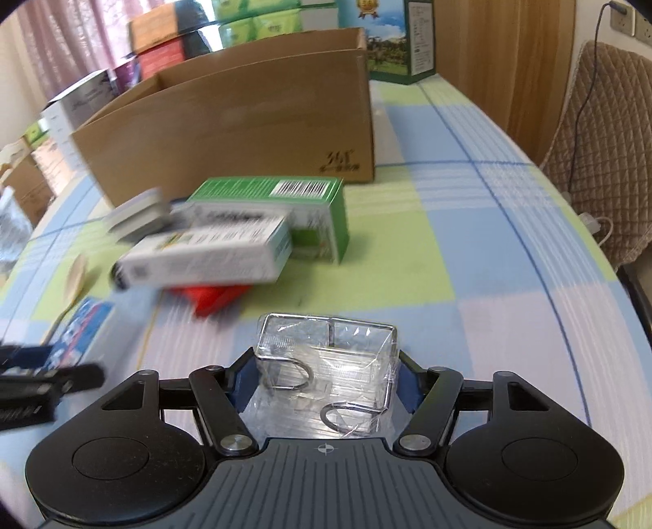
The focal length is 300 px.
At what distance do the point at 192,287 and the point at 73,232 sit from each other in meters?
0.32

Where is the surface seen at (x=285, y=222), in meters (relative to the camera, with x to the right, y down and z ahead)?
(-0.026, -0.039, 0.197)

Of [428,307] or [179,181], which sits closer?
[428,307]

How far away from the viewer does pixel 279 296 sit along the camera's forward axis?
21.0cm

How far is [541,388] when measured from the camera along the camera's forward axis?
0.14 meters

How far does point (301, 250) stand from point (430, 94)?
0.41 metres

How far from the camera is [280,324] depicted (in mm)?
139

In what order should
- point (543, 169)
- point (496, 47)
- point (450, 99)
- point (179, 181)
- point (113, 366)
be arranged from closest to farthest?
point (113, 366) < point (179, 181) < point (450, 99) < point (496, 47) < point (543, 169)

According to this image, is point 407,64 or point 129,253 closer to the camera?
point 129,253

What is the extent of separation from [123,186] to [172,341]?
228 millimetres

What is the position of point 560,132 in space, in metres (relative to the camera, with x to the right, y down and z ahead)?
(0.627, -0.400, 0.556)

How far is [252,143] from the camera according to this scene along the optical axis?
0.820ft

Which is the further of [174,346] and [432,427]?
[174,346]

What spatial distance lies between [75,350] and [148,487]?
0.587ft

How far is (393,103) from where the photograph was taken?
40.2cm

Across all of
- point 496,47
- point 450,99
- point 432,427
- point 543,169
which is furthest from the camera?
point 543,169

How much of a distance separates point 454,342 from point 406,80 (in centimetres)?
49.3

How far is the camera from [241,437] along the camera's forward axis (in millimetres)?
59

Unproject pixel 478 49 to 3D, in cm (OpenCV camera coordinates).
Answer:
(36.8, -55.9, 50.3)

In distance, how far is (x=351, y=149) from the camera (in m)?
0.25

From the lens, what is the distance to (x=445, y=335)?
0.573 ft

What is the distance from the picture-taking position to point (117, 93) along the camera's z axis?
1.453 feet

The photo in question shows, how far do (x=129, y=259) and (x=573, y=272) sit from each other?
340mm
